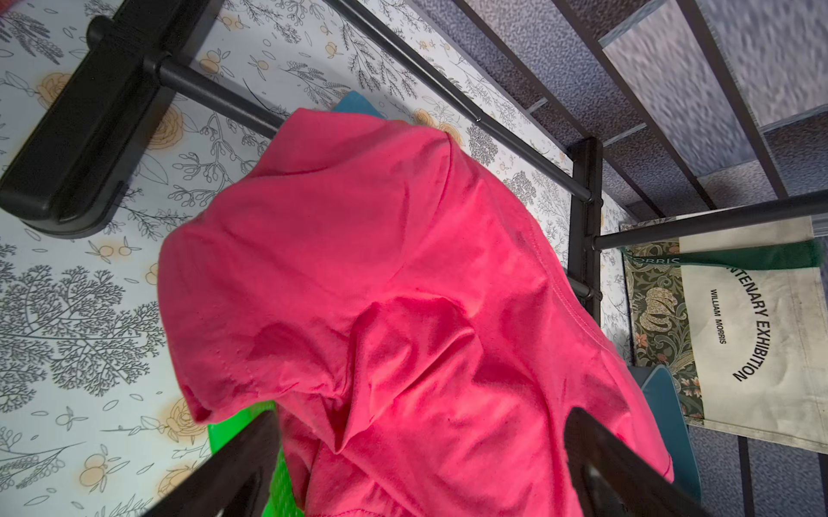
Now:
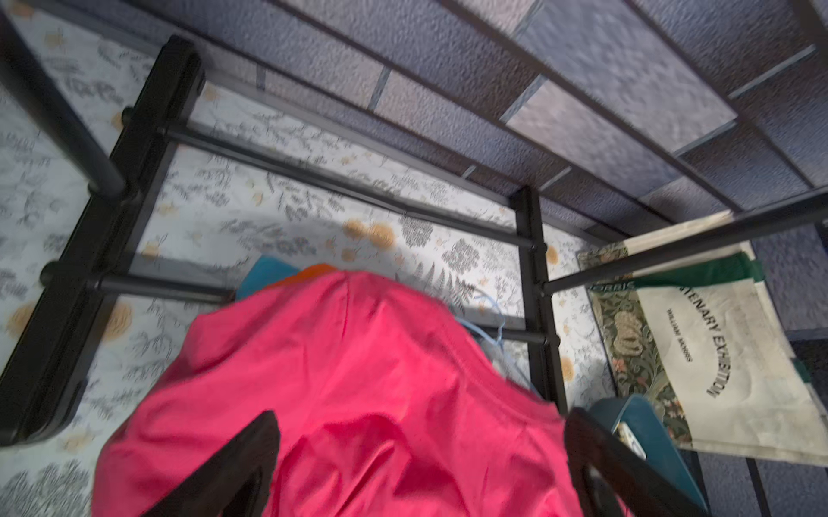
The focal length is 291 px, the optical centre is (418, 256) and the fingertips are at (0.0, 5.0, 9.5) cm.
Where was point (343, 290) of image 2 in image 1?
[445, 149]
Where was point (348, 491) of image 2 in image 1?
[423, 366]
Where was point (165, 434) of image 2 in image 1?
[249, 238]
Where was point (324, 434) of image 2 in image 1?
[396, 307]
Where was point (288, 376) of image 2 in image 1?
[387, 216]
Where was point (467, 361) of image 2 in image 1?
[550, 271]
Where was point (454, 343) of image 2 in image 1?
[540, 249]
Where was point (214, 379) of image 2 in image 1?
[311, 187]
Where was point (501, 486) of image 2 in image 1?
[578, 397]
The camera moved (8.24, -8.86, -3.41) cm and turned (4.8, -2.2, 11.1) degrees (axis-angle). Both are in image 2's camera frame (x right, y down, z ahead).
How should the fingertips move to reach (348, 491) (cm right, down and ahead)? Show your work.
Match in image 1: (423, 366)
Lens distortion: small
Corrected for the turn = (423, 366) rotated by (-4.8, 2.2, -11.1) degrees = (459, 391)
Parallax in x = 459 - 348 = 111 px
Pixels from centre = 459 - 418 = 41 px
Depth = (focal length * move right - pixels from centre * move ahead) / parallax = (291 * 8.24 - 41 * (-3.41)) / 111 = (2397.84 - (-139.81)) / 111 = 2537.65 / 111 = 22.9 cm
Right of the camera ≈ -5.5 cm
Down from the camera ≈ 17.3 cm
Offset = (right, down, depth) - fingertips = (-5.5, 17.3, 22.9) - (0.0, 5.0, 9.5) = (-5.5, 12.3, 13.4) cm
Is that point where the fingertips would close? no
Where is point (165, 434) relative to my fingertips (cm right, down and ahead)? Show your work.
Match in image 1: (249, 238)
Lens distortion: small, but non-square pixels can throw off triangulation
Depth by eye ≈ 19.0 cm
Right of the camera ≈ -16.6 cm
Down from the camera ≈ 10.9 cm
Offset = (right, down, depth) - fingertips = (-16.6, 10.9, 19.0) - (0.0, 5.0, 9.5) = (-16.6, 5.9, 9.5) cm
Is that point where the fingertips would close? no
